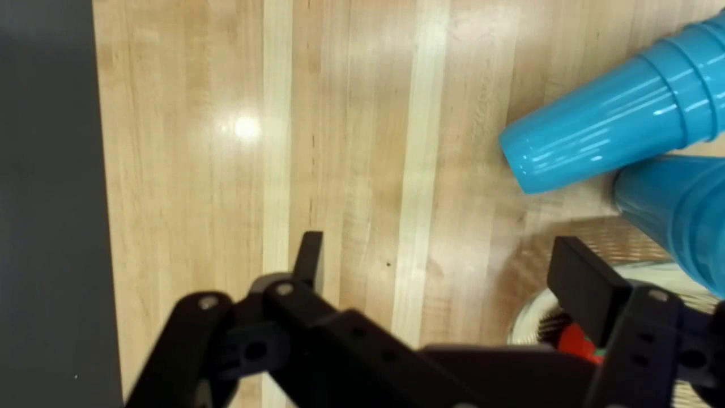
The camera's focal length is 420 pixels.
[request] What depth does the camera see the table @ <351, 142> at in inches? Tell me briefly.
[reply] The camera is 14 inches from the table @ <351, 142>.
[request] What is the true 3D distance from the table @ <351, 142> to the wicker basket @ <529, 317> in inches? Tell me briefly.
[reply] Somewhere around 8 inches.
[request] How far from the camera would you say the wicker basket @ <529, 317> is in inches? Tell me briefly.
[reply] Somewhere near 13 inches.
[request] Work out how far the surface at <182, 50> is from the surface at <71, 302>. Use inches. Tell me briefly.
[reply] I'd say 59 inches.
[request] Let me know the depth of the surface at <654, 112>. Use inches. Tell me briefly.
[reply] It's roughly 10 inches from the lens.
[request] Would the surface at <510, 124> be more than 6 inches from the camera in this shot?
[reply] Yes.
[request] depth of the surface at <652, 298>
Use inches. Tell me briefly.
[reply] 4 inches, roughly.
